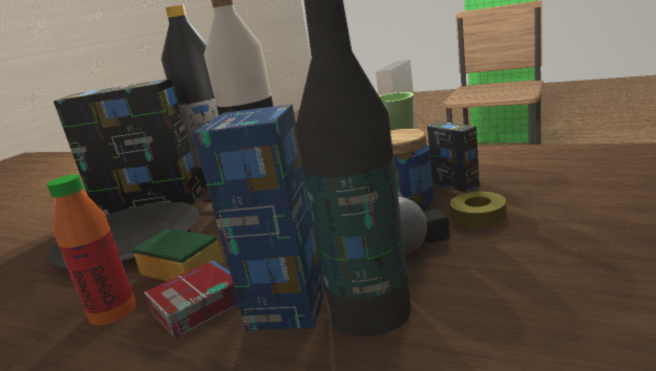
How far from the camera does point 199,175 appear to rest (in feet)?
2.913

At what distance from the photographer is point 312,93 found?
37.2 centimetres

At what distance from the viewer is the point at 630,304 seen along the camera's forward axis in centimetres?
41.1

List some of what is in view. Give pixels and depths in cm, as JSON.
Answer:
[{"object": "box", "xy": [453, 155], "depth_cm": 68.3}, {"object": "sponge", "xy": [175, 254], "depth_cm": 55.9}]

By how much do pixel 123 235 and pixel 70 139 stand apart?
0.187m

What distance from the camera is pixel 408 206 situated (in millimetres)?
524

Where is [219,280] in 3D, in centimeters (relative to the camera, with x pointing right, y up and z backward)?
(-11.3, -9.9, -51.0)

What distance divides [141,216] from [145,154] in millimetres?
99

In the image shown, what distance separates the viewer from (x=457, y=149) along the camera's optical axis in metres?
0.674

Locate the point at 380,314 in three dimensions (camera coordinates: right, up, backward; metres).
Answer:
(0.045, -0.111, -0.419)

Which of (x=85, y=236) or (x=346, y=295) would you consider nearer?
(x=346, y=295)

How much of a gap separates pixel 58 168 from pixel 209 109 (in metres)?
0.626

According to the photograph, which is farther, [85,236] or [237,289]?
[85,236]

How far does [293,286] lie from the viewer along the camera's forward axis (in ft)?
1.432

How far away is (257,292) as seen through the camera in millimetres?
445

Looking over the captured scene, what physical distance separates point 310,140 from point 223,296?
0.688ft

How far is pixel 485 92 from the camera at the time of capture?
249.1 centimetres

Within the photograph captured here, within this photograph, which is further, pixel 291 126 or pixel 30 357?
pixel 30 357
